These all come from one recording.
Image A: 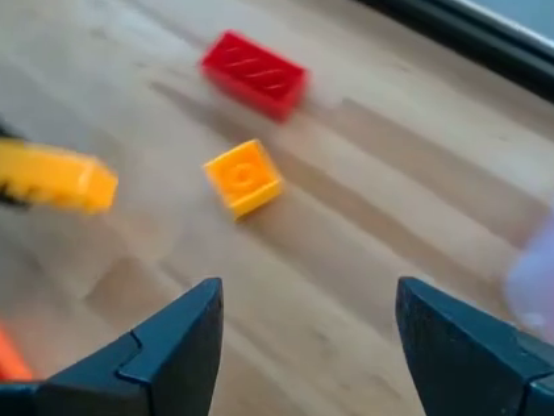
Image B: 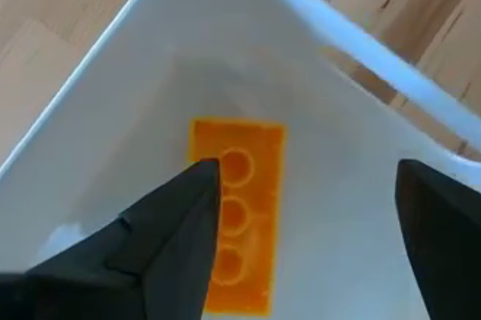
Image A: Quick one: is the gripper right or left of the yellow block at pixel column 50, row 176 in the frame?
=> Right
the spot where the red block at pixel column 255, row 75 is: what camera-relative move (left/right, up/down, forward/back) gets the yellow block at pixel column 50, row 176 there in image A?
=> 111 mm to the right / 66 mm up / 35 mm forward
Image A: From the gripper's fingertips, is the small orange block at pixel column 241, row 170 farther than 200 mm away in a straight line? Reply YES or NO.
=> NO
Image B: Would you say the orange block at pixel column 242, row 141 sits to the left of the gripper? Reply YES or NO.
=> YES
